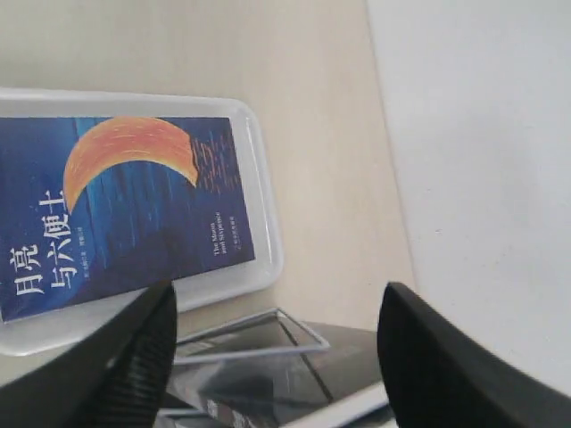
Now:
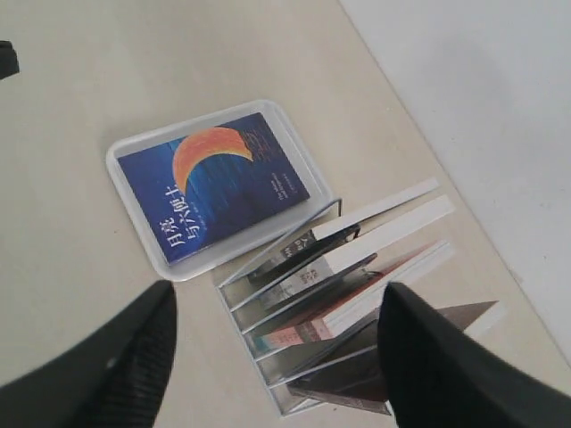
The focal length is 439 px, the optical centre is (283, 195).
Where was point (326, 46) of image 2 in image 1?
[334, 60]
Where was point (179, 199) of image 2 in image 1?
[60, 217]
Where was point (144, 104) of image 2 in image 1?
[59, 43]
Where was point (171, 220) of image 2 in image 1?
[33, 250]
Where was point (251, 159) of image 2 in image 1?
[194, 182]
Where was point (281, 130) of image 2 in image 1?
[247, 153]
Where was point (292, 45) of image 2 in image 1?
[296, 42]
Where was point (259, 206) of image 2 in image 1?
[181, 258]
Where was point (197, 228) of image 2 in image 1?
[73, 272]
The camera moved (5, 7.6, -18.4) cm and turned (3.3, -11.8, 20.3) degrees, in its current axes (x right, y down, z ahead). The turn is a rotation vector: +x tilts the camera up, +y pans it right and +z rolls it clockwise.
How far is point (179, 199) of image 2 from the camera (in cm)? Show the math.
Match in image 1: (60, 217)
Lens distortion: small
With the camera's turn undone = (60, 217) rotated by (-3.3, 11.8, -20.3) degrees = (185, 295)
Disparity in y = 295 - 199 = 96 px
Pixels from centre = 295 - 195 = 100 px
Depth = (focal length * move down - pixels from centre * move ahead) / disparity = (439 * 7.6 - 100 * (-18.4)) / 96 = (3336.4 - (-1840)) / 96 = 5176.4 / 96 = 53.9 cm
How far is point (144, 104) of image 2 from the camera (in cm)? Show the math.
Match in image 1: (59, 43)
Lens distortion: small
With the camera's turn undone = (59, 43) rotated by (-3.3, 11.8, -20.3) degrees = (134, 145)
Disparity in y = 145 - 104 = 41 px
Pixels from centre = 145 - 195 = -50 px
Depth = (focal length * move down - pixels from centre * move ahead) / disparity = (439 * 7.6 - (-50) * (-18.4)) / 41 = (3336.4 - 920) / 41 = 2416.4 / 41 = 58.9 cm
